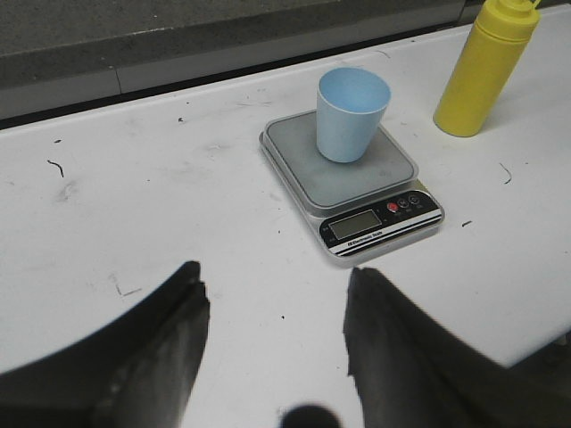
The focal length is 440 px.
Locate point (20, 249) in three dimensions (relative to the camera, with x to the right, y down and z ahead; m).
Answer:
(-0.260, 0.054, 0.433)

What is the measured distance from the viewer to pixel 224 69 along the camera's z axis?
2.068ft

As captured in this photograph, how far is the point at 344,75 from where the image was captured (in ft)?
1.53

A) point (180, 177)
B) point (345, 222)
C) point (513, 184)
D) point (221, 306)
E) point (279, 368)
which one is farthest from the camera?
point (513, 184)

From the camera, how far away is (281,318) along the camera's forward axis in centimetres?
40.7

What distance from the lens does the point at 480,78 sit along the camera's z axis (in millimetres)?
520

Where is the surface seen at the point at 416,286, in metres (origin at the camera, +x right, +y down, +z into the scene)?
(0.130, 0.092, 0.439)

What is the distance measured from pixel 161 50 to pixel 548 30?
694 mm

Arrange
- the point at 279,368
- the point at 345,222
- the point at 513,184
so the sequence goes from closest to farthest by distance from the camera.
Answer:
the point at 279,368 → the point at 345,222 → the point at 513,184

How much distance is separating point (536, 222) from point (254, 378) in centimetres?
36.3

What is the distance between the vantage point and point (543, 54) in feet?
2.46

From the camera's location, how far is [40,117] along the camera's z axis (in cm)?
56.0

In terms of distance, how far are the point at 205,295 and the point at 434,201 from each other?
415 millimetres

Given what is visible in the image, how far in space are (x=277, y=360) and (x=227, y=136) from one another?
28.9 centimetres

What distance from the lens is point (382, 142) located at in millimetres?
519

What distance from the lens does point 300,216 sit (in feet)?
1.59

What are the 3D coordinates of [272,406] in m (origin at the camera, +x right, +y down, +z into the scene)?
(-0.011, 0.172, 0.358)

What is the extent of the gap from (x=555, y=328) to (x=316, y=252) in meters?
0.24

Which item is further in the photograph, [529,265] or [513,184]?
[513,184]

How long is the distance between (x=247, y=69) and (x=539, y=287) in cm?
46.7

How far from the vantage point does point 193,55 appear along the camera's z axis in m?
0.58

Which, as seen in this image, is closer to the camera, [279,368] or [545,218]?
[279,368]

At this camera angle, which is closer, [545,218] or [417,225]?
[417,225]
